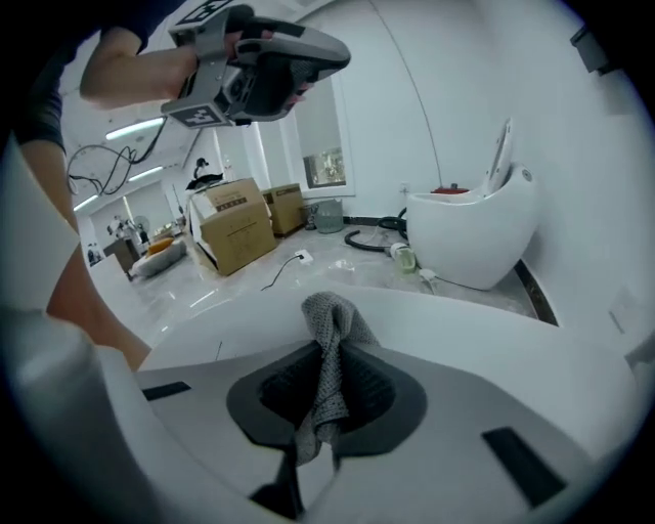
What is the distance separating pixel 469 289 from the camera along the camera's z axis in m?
0.67

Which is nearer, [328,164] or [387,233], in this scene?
[387,233]

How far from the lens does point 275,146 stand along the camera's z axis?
6.932ft

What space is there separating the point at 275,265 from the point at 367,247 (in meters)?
0.73

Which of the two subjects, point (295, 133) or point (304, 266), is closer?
point (304, 266)

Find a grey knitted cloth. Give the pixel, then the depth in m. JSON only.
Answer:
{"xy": [328, 343], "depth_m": 0.097}

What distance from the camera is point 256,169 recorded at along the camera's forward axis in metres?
2.47

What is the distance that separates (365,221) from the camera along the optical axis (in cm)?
174.0

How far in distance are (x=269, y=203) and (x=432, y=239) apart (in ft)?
5.03

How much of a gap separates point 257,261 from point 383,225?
125.0 centimetres

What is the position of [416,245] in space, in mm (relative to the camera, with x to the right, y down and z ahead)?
(482, -112, 814)

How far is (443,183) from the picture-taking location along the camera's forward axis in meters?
1.10

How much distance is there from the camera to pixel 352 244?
128.0 cm

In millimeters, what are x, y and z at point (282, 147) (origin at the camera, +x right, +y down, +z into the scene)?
(-749, -1828, 2032)

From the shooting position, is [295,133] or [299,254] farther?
[295,133]

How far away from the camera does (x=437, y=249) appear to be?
693 millimetres

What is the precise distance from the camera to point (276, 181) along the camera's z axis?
8.029ft

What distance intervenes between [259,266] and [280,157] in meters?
2.01
